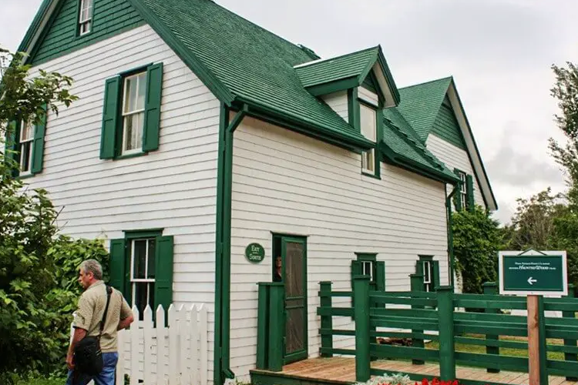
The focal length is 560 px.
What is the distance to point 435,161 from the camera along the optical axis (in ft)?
59.2

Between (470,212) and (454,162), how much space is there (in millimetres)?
2340

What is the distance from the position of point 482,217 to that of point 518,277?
14696 millimetres

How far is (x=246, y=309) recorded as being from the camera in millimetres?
9300

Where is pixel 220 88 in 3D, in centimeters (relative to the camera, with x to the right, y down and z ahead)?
(-114, -171, 916)

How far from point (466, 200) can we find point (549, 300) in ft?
48.1

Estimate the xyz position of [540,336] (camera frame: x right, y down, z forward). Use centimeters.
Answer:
(324, 186, 721)

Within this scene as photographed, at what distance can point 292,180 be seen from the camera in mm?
10670

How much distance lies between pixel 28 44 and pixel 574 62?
25084 millimetres

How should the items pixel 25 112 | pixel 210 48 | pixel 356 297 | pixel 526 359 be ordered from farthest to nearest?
pixel 210 48 > pixel 356 297 > pixel 526 359 > pixel 25 112

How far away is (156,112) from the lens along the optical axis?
1030 cm

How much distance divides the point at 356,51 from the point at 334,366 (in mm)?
7632

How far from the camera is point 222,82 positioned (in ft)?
30.2

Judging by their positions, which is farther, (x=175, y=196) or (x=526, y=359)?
(x=175, y=196)

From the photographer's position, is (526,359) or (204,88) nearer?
(526,359)

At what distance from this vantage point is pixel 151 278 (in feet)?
33.1

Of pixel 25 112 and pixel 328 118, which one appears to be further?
pixel 328 118

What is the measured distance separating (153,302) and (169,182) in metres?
2.16

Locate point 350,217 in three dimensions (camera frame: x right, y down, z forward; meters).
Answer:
(1.37, 0.56, 12.49)

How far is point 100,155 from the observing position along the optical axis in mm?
11163

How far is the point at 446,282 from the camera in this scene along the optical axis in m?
17.6

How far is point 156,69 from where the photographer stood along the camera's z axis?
412 inches

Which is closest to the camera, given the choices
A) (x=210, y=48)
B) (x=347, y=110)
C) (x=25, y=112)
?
(x=25, y=112)
